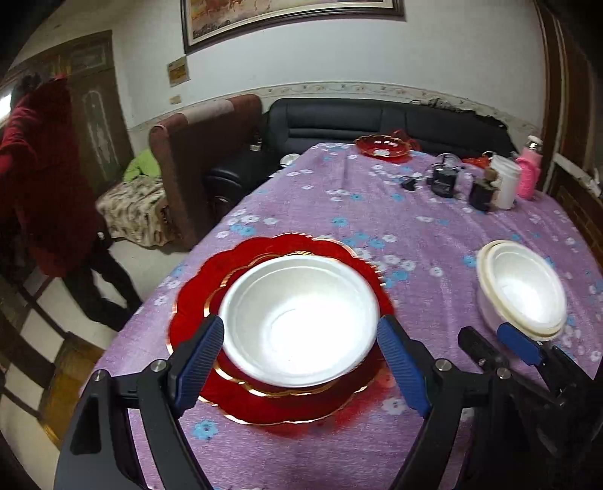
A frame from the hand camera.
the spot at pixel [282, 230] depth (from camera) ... 35 centimeters
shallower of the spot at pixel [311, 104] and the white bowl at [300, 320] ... The white bowl at [300, 320]
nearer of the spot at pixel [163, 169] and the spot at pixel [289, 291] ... The spot at pixel [289, 291]
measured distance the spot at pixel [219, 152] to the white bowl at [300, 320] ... 141 centimeters
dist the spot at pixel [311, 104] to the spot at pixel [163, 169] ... 106 centimeters
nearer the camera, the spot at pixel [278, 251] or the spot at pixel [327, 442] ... The spot at pixel [327, 442]
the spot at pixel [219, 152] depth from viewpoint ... 132 centimeters
